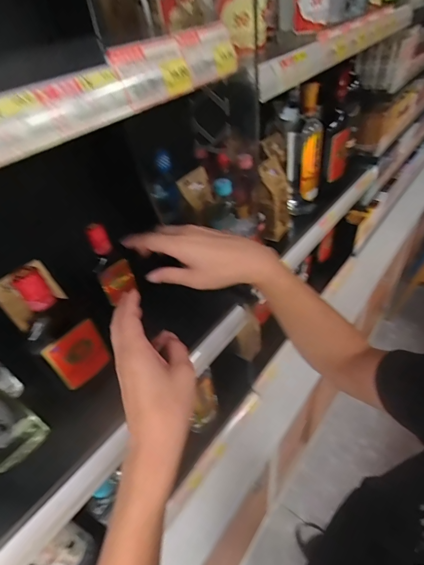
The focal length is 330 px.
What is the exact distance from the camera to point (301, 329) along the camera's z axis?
0.401 metres

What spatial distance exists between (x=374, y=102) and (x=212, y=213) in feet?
1.808

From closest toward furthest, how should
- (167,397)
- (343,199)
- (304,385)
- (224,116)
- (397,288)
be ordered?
(167,397) → (224,116) → (304,385) → (343,199) → (397,288)

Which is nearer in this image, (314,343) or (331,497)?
(314,343)

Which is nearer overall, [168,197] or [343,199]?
[168,197]

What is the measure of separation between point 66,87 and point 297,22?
14.97 inches

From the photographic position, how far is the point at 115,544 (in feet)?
0.825

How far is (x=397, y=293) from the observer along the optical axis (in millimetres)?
1687

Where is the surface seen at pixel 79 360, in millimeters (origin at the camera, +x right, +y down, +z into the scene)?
(-162, 95, 399)

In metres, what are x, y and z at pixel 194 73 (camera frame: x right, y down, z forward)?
(-0.015, -0.178, 0.278)

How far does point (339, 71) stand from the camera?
602mm

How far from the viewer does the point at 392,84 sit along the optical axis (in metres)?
0.738

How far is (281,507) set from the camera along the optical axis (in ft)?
3.962

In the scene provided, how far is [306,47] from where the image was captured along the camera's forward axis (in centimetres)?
44.7

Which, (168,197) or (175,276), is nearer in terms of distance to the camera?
(175,276)

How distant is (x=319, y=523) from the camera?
3.804 ft

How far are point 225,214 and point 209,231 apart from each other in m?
0.204

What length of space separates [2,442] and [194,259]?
292 millimetres

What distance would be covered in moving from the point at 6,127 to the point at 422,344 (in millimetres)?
2025

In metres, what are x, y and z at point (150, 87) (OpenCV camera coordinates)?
(-0.047, -0.151, 0.251)

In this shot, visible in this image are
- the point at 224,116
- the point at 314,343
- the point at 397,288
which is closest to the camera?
the point at 224,116

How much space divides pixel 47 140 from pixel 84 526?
605 millimetres

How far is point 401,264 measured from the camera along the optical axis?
1622 millimetres
